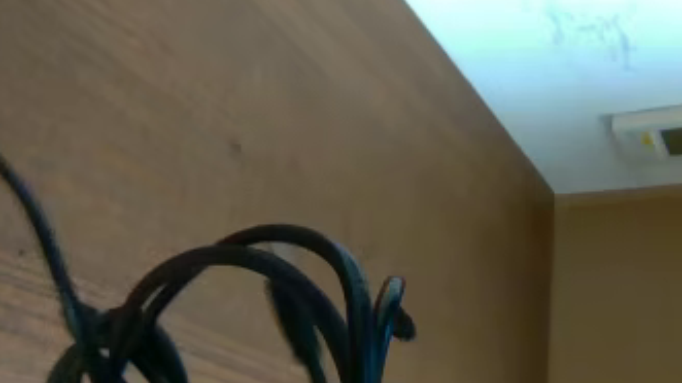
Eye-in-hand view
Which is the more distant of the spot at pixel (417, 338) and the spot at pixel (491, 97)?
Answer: The spot at pixel (491, 97).
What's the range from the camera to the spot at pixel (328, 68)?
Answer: About 22.4 in.
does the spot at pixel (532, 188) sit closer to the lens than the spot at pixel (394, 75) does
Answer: No.
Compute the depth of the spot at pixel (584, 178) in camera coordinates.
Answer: About 40.0 in.
